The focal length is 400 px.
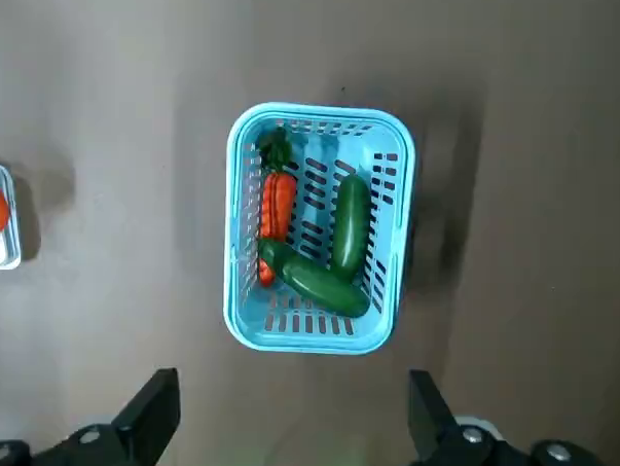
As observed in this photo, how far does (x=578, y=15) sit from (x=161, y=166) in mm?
609

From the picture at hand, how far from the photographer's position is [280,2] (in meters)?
0.524

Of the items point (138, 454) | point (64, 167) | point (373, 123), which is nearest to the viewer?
point (138, 454)

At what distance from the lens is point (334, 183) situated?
1.875 ft

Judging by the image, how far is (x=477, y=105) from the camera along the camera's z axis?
55.4 cm

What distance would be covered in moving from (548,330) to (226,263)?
1.725ft

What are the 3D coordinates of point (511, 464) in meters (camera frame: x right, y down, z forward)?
(0.048, 0.055, 0.092)

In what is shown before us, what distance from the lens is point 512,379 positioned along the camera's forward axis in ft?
2.113

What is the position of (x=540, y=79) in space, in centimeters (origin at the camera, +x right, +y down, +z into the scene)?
(32.3, -21.5, 54.8)

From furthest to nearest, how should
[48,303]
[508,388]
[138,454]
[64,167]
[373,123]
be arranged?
[508,388] → [48,303] → [64,167] → [373,123] → [138,454]

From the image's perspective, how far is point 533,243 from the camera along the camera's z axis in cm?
59.6

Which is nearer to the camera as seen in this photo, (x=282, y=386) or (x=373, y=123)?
(x=373, y=123)

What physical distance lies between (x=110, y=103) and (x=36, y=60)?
106 millimetres

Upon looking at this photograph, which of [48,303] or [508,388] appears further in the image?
[508,388]

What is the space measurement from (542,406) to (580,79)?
52.0 cm

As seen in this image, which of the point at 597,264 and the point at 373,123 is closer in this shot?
the point at 373,123

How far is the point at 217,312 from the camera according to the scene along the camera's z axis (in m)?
0.611

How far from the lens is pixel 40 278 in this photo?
595 millimetres

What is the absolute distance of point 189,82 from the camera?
54.3 cm

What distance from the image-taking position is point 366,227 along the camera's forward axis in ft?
1.785

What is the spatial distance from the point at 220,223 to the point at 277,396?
0.968 feet

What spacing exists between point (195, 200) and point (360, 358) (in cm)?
35.2

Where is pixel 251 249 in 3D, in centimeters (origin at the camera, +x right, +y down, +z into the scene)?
(-7.6, 2.1, 51.9)
